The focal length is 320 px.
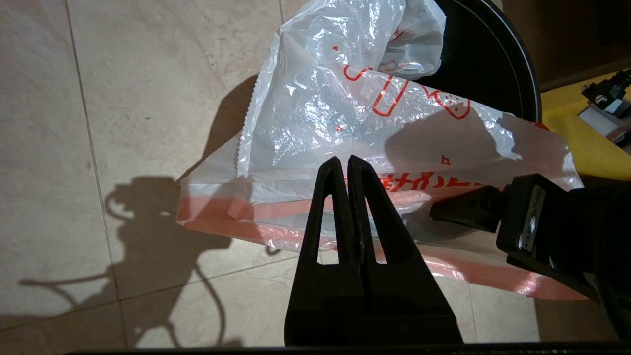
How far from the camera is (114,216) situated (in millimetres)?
454

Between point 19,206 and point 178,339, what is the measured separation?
0.28 metres

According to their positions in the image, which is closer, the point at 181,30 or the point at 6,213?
the point at 6,213

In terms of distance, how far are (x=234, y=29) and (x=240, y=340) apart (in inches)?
20.00

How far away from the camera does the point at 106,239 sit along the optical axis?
449 mm

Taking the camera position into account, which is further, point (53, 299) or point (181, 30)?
point (181, 30)

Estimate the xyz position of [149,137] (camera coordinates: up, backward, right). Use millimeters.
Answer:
(65, -474, -248)

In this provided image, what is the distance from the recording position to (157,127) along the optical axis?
479 millimetres

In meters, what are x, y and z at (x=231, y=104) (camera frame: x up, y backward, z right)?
(0.125, -0.519, -0.137)

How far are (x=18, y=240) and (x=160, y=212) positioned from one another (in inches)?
6.76

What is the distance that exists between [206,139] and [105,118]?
0.14 m

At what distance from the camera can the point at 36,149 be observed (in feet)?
1.40

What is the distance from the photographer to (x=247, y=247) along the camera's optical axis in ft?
1.70

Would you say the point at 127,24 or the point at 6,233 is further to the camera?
the point at 127,24

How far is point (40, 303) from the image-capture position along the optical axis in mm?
420

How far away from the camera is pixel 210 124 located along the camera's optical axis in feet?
1.66

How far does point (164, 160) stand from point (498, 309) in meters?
0.71

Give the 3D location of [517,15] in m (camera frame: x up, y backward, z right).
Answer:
(0.415, -0.786, 0.505)

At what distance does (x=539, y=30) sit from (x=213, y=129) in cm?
81.8

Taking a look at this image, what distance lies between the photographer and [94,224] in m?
0.45

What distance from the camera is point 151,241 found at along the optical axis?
1.538 ft
